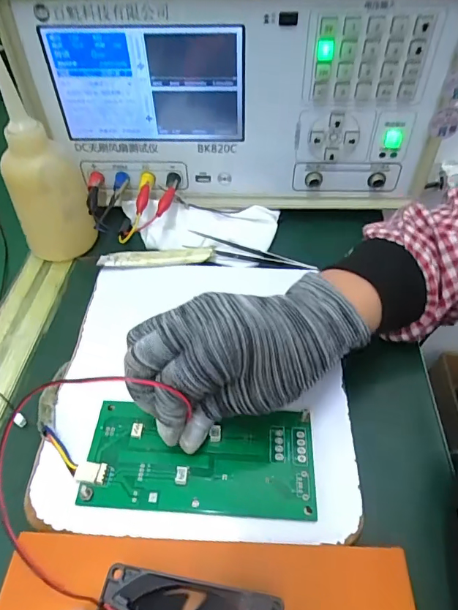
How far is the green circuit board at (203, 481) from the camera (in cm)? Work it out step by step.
Opposite edges: (89, 452), (314, 468)
Real size: about 13.6 cm
Size in pixels = sqrt((314 - 89)^2 + (468 - 452)^2) = 226 px
Focal length: about 430 px
Depth = focal length * real size / size in pixels = 430 * 13.6 / 226 = 25.9 cm
